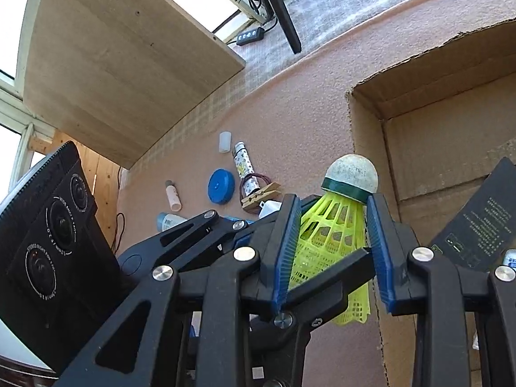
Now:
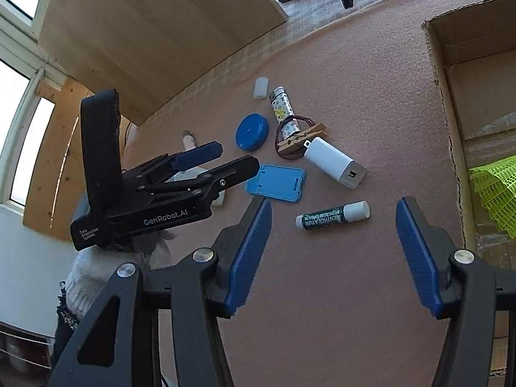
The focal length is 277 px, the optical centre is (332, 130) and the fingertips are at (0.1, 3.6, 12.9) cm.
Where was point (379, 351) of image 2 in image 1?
[340, 379]
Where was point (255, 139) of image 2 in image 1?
[223, 194]
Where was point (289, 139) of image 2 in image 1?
[250, 196]
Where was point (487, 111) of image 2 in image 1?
[424, 168]
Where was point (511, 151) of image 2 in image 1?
[446, 211]
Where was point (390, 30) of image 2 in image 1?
[334, 79]
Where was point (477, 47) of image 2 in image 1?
[413, 100]
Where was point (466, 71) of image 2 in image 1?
[404, 124]
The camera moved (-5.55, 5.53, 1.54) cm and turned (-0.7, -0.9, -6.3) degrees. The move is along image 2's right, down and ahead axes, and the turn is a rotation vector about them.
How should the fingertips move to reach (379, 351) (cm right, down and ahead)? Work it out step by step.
Same point in image 1: (340, 379)
Lens distortion: too large to triangulate
Depth: about 17.7 cm
Right of the camera: about 4.0 cm
Down from the camera: about 18.9 cm
Offset = (right, down, depth) - fingertips = (4.0, 18.9, 17.7) - (0.1, 3.6, 12.9) = (3.9, 15.3, 4.8) cm
Between the fingers? no
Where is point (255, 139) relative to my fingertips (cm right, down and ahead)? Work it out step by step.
Same point in image 1: (223, 194)
Lens distortion: too large to triangulate
Depth: about 33.6 cm
Right of the camera: about -9.7 cm
Down from the camera: about 1.0 cm
Offset = (right, down, depth) - fingertips = (-9.7, 1.0, 33.6) - (0.1, 3.6, 12.9) = (-9.8, -2.6, 20.7) cm
Between the fingers? no
